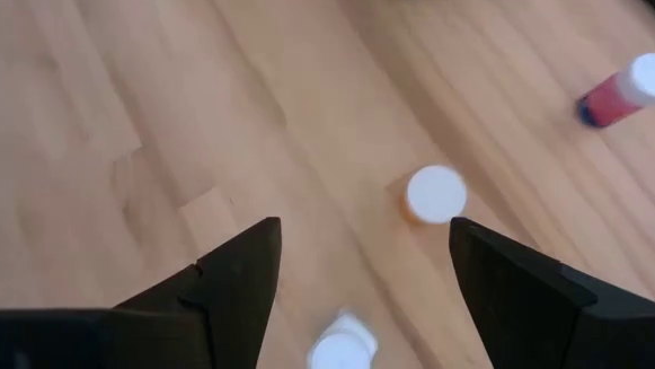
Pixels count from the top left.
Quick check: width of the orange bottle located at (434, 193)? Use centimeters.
4.9 cm or so.
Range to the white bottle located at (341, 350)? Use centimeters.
Roughly 24.5 cm from the viewpoint.
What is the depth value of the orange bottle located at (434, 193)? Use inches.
It's 11.2 in away.
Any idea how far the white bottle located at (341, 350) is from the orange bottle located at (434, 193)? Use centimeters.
That's roughly 13.1 cm.
